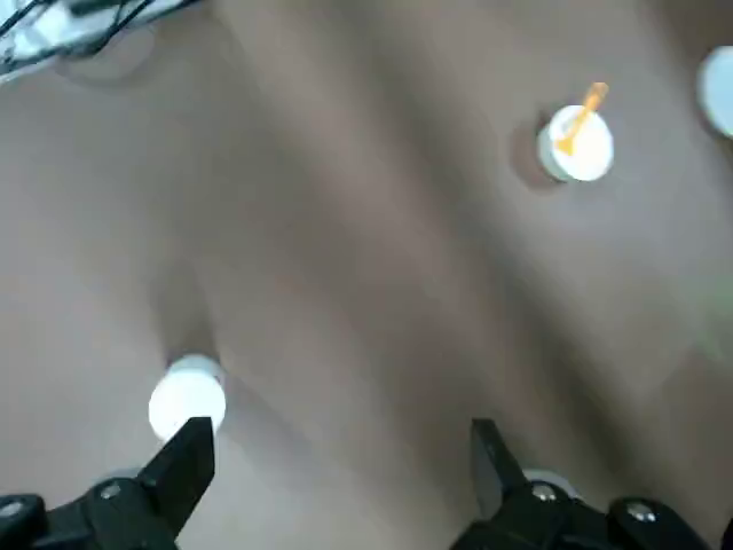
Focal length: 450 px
remaining TCP advance to the oil pot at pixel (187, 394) in centimeters?
About 21.9 centimetres.
Is the oil pot positioned to the left or right of the gripper in this frame?
Left, judging by the image.
